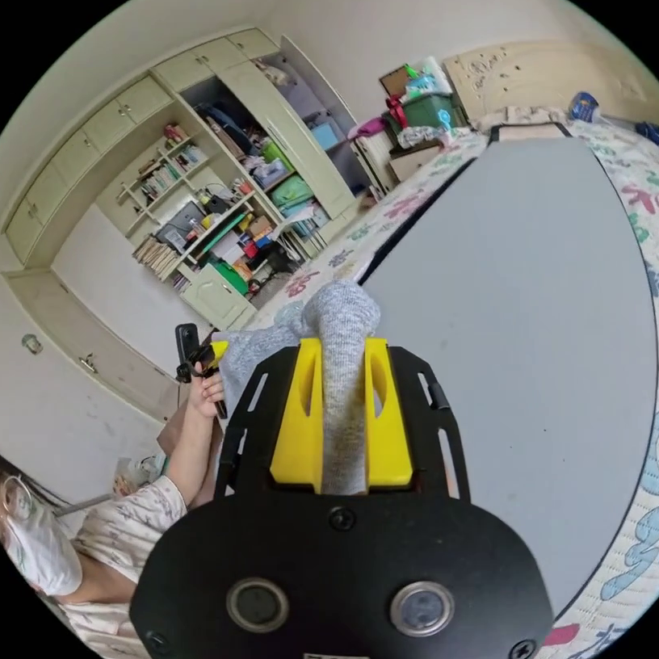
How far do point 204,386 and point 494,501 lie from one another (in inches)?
18.99

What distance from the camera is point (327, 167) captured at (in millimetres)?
2524

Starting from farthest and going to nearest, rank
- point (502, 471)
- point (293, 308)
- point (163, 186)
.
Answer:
point (163, 186)
point (293, 308)
point (502, 471)

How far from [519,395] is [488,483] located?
0.086 meters

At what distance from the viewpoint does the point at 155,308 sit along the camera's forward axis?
2590mm

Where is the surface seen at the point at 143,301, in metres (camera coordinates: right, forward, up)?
(-2.482, 2.477, 0.409)

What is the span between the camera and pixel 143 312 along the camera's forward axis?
2.512 m

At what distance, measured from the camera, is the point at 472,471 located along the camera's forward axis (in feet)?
0.493

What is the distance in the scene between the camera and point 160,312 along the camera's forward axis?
2637mm

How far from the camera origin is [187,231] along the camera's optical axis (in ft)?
7.445

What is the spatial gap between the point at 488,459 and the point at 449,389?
82 millimetres

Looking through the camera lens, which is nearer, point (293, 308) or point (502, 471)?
point (502, 471)

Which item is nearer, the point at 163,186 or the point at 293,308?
the point at 293,308

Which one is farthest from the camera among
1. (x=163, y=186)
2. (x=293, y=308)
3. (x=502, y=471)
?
(x=163, y=186)

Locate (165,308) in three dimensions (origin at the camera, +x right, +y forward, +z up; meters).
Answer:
(-2.216, 2.665, 0.309)

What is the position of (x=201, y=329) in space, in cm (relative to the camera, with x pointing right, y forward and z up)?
(-179.1, 293.6, 2.8)

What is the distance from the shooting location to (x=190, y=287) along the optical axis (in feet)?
7.160

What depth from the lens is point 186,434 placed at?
0.449 metres

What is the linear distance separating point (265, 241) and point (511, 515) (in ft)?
9.269

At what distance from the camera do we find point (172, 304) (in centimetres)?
269.6

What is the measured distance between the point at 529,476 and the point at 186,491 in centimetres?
65.3

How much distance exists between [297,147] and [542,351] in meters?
3.110
